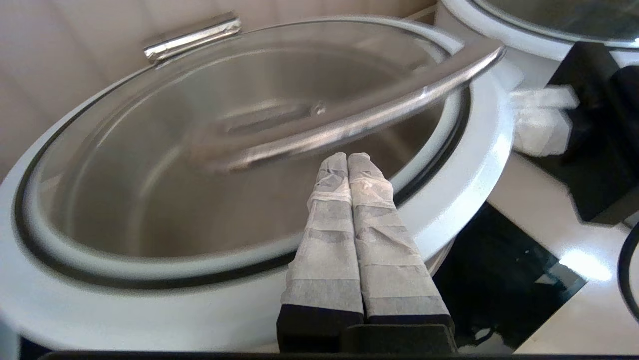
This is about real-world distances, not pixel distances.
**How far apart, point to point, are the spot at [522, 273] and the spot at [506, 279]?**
1.8 centimetres

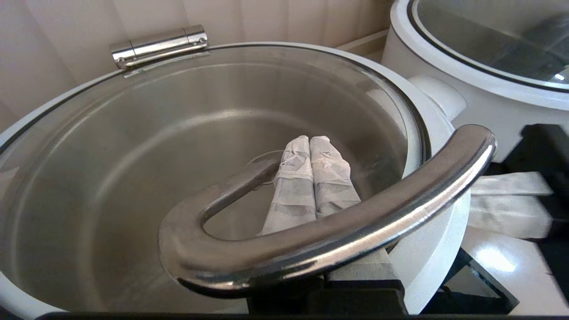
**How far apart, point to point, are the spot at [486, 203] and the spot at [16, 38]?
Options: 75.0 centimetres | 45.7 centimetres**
45.7 centimetres

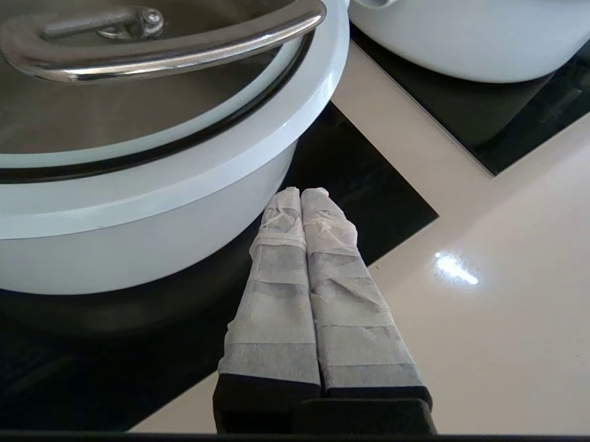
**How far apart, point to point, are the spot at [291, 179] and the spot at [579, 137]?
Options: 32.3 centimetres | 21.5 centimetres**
32.3 centimetres

